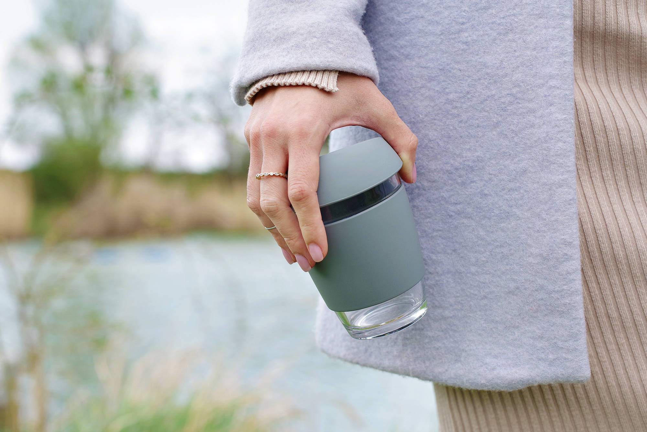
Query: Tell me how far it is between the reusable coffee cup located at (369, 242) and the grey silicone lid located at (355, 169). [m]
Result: 0.050 meters
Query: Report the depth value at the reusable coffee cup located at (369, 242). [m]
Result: 0.377 meters
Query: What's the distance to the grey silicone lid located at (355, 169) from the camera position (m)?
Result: 0.368 meters
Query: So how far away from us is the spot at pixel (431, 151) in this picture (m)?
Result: 0.446 meters
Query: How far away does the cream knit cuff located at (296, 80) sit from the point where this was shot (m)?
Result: 0.386 meters
